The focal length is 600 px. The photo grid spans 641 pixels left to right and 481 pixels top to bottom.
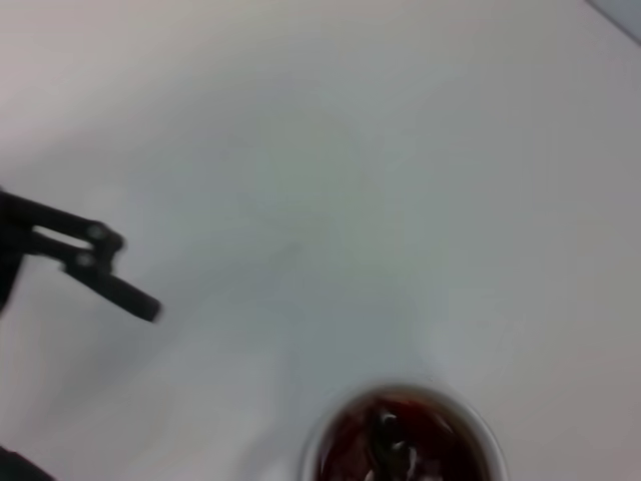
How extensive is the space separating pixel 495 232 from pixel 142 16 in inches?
11.40

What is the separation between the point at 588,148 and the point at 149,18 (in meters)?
0.311

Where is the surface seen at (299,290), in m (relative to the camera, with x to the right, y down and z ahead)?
(-0.016, 0.028, 0.355)

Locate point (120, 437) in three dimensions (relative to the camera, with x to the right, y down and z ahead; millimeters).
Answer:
(-110, 105, 328)

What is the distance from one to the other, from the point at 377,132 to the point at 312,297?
118 millimetres

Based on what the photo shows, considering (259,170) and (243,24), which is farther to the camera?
(243,24)

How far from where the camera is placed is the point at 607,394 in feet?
1.069

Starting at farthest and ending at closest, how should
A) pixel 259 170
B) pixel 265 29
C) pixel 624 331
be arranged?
1. pixel 265 29
2. pixel 259 170
3. pixel 624 331

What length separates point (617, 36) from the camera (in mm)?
411

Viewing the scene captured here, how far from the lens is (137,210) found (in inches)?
14.93

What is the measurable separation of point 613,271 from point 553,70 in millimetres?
141

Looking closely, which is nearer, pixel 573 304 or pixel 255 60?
pixel 573 304

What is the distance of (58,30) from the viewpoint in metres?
0.437

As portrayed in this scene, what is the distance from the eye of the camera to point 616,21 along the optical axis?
1.357ft

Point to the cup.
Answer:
[402, 442]

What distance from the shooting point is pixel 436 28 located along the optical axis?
0.421 m

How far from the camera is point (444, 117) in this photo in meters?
0.394

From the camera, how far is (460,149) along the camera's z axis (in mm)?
385
